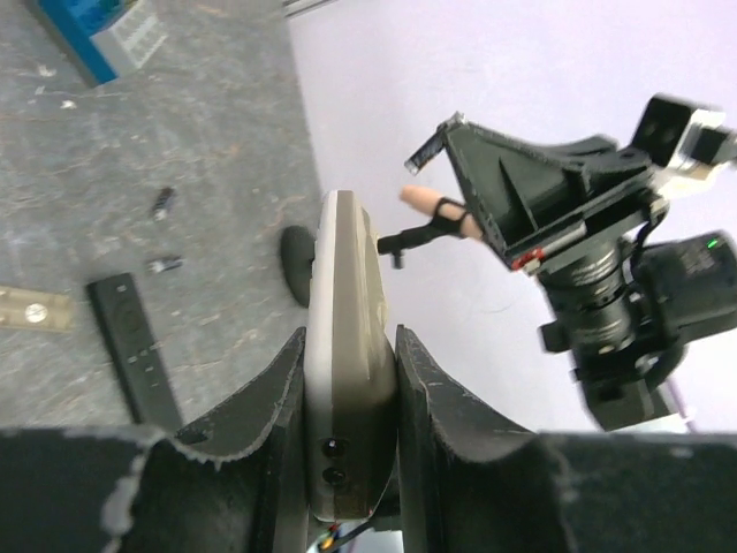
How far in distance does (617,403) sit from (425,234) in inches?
12.45

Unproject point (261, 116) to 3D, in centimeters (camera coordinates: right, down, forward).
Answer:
(-14.5, -21.7, 67.1)

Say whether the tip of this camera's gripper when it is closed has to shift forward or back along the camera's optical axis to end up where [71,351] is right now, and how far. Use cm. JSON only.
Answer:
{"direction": "forward", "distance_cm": 17.1}

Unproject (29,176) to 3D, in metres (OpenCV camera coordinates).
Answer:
(-0.219, -0.064, 0.315)

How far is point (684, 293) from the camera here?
331mm

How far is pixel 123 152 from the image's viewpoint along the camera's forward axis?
0.40 m

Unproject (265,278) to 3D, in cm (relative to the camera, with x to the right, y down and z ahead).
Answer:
(-12.3, 0.2, 58.9)

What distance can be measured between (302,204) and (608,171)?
51.9 centimetres

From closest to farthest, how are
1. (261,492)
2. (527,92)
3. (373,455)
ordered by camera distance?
(261,492)
(373,455)
(527,92)

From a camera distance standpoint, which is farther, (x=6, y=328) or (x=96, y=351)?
(x=96, y=351)

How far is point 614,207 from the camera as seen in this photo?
300 millimetres

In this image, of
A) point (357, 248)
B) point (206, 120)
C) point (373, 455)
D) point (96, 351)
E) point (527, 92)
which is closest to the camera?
point (373, 455)

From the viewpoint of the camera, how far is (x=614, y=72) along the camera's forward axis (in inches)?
30.44

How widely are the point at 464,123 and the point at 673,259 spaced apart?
0.18m

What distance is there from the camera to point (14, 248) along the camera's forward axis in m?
0.30

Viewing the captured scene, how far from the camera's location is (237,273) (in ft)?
1.75

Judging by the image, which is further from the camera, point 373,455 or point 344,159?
point 344,159

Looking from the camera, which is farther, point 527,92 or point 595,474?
point 527,92

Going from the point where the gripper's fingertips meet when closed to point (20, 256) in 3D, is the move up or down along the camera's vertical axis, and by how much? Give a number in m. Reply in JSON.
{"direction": "up", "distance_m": 0.032}

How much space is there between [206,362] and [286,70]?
538 millimetres

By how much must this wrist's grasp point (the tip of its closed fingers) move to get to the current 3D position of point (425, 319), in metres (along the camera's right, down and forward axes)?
(0.102, 0.055, 0.711)

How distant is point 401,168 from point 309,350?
790mm

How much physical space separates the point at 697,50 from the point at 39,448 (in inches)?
37.08

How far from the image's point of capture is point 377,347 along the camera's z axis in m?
0.12

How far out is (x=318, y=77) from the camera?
2.980 ft

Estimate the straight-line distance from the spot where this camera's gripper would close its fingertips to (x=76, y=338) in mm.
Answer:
259

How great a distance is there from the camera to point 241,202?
0.57 m
